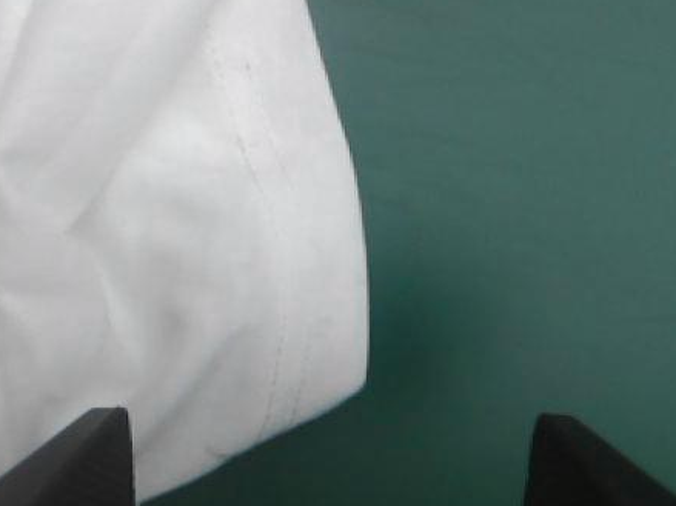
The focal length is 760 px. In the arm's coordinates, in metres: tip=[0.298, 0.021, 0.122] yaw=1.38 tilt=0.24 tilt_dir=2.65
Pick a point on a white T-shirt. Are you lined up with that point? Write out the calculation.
White T-shirt: pixel (97, 205)
Going straight down, the gripper lands at: (315, 388)
Error right in the picture ≈ -0.045 m
Error up in the picture ≈ 0.038 m
Picture right, in the arm's axes = (cos(yaw), sin(yaw)) = (cos(1.38), sin(1.38)) = (0.190, 0.982)
Picture up, in the arm's axes = (-sin(yaw), cos(yaw)) = (-0.982, 0.190)
Move = error right × picture right + error up × picture up = -0.045 × (0.190, 0.982) + 0.038 × (-0.982, 0.190) = (-0.046, -0.037) m
New position = tip + move = (0.298, 0.021) + (-0.046, -0.037) = (0.252, -0.016) m
Distance to move = √((-0.046)² + (-0.037)²) = 0.059 m
Lined up (within 0.02 m)? 0.059 ≥ 0.02, so no
